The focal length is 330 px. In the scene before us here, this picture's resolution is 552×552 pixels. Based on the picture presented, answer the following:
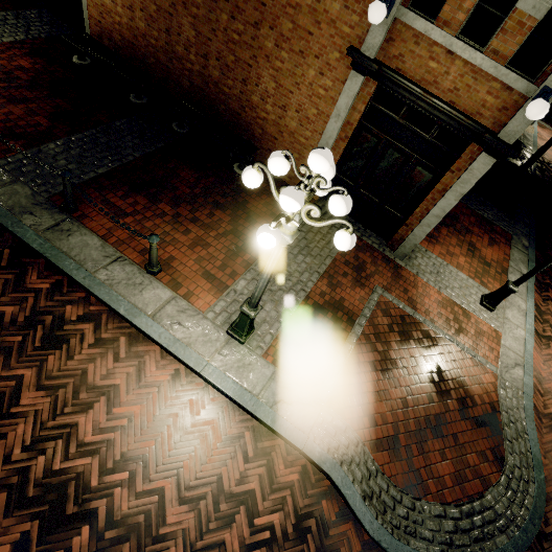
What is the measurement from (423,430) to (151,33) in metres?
11.0

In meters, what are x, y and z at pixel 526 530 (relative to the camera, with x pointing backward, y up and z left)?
(-5.41, -4.34, -4.26)

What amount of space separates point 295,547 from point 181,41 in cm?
1048

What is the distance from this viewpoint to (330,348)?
20.9 feet

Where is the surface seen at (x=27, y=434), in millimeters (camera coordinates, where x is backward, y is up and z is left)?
(-4319, -2051, 3196)

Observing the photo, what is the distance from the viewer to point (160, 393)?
5085 millimetres

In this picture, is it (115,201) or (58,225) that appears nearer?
(58,225)

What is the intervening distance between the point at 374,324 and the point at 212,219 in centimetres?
421

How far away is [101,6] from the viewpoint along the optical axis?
9.00m

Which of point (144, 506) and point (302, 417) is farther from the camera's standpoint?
point (302, 417)

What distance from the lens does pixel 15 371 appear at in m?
4.71

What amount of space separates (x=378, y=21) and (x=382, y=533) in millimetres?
8065

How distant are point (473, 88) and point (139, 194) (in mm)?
6737

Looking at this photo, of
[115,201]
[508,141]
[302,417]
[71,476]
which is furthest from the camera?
[115,201]

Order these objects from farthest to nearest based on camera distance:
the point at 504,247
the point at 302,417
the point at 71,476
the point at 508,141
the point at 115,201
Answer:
the point at 504,247 > the point at 115,201 > the point at 508,141 > the point at 302,417 > the point at 71,476

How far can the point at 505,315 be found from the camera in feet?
28.2

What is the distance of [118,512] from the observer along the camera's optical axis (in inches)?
162

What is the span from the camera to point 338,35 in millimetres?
6597

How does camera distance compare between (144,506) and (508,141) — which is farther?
(508,141)

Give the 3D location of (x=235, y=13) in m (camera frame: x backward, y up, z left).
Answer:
(-7.36, 5.57, 0.84)

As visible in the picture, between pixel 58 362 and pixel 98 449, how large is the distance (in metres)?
1.42

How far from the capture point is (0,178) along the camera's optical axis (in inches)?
252

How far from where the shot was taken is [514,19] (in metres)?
5.30
